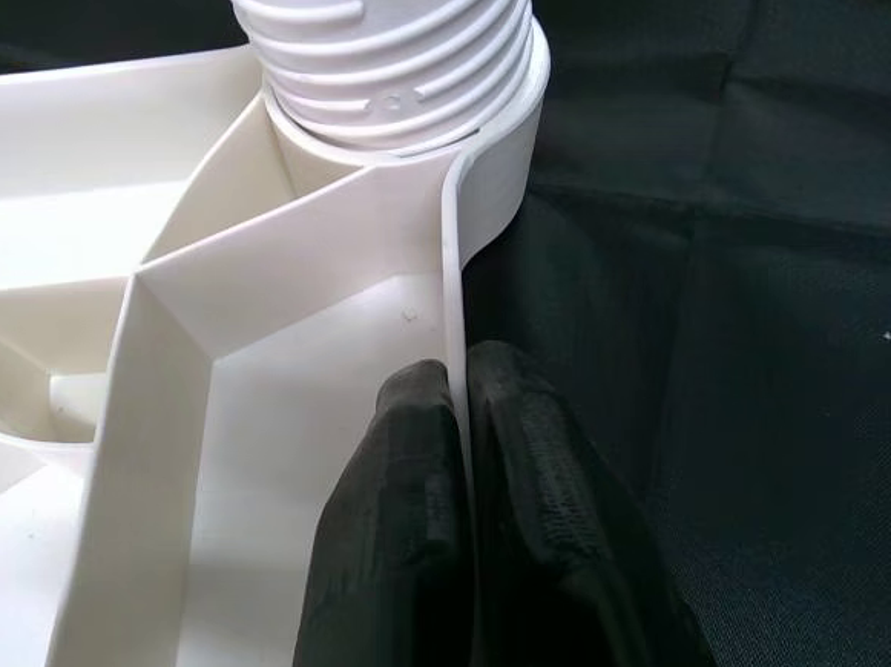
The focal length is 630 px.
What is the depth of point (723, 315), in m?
0.137
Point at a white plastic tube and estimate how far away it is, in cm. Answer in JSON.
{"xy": [394, 63], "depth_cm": 10.7}
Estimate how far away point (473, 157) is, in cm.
12.2
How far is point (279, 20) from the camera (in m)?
0.105
